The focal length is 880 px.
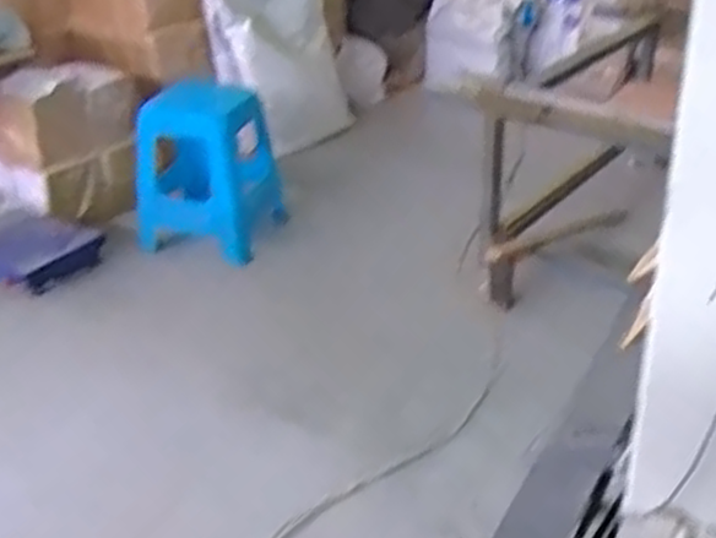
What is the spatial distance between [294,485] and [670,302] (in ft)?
4.358

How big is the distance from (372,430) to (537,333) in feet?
1.760

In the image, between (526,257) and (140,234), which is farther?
(140,234)

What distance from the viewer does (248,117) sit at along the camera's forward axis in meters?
2.695

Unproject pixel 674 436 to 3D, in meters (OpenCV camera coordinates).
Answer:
(0.384, 0.204, 1.051)

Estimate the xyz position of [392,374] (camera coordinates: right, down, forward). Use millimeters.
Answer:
(96, 287, 2411)

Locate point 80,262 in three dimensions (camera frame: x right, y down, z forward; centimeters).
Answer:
(-77.4, -1.9, 252.5)

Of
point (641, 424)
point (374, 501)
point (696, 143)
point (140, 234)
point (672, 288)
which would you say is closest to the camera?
point (696, 143)

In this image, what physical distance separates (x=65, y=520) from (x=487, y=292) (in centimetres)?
117.2

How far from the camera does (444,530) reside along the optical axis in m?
1.737

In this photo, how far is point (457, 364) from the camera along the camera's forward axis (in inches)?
93.05

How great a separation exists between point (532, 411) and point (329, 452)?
60.3cm

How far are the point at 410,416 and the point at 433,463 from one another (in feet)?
1.418

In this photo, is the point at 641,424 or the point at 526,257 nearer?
the point at 641,424

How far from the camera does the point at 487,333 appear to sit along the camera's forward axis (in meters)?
2.380

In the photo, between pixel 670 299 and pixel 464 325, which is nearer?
pixel 670 299

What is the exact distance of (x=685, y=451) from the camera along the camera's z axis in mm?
1043

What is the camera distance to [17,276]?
7.967 feet

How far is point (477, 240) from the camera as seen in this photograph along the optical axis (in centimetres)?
260.0

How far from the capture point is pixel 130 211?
265.5 centimetres

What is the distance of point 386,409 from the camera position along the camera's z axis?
2.304m

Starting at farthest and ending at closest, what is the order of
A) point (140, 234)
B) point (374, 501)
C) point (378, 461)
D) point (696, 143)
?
point (140, 234) > point (378, 461) > point (374, 501) > point (696, 143)

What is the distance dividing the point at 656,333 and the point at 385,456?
1.246 meters
